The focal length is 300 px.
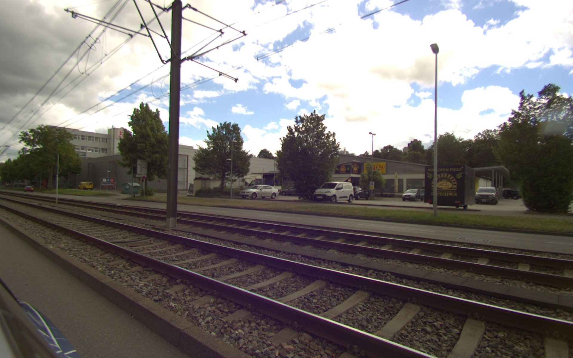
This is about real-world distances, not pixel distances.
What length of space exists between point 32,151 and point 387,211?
78147 millimetres

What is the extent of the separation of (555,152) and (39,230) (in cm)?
2297

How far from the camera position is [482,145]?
261 feet

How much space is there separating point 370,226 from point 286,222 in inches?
138

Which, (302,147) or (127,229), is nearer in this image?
(127,229)

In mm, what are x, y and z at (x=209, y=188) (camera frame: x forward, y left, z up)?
(39579, 9705, -1431)

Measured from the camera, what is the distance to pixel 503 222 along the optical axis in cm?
1269

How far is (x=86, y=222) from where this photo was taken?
11902 millimetres

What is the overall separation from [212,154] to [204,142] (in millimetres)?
2247

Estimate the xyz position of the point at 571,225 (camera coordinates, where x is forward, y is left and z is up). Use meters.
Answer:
(11.61, -11.28, -1.79)

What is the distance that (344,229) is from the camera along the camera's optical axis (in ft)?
35.0

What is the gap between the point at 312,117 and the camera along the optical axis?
27.5 m

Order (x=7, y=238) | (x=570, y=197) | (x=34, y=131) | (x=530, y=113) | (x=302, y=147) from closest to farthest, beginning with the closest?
(x=7, y=238)
(x=570, y=197)
(x=530, y=113)
(x=302, y=147)
(x=34, y=131)

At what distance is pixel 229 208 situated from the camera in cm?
2352

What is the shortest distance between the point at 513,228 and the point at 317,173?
51.3 feet

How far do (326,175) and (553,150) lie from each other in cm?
1525

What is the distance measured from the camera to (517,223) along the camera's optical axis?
1236 centimetres

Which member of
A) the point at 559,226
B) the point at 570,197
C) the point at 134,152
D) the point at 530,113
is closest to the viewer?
the point at 559,226

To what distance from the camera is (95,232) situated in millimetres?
9311

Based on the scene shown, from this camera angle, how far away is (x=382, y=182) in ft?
129

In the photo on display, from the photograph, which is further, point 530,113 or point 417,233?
point 530,113

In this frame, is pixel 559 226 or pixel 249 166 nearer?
pixel 559 226

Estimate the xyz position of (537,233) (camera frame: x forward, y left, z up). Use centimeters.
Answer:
(1125, -965, -203)
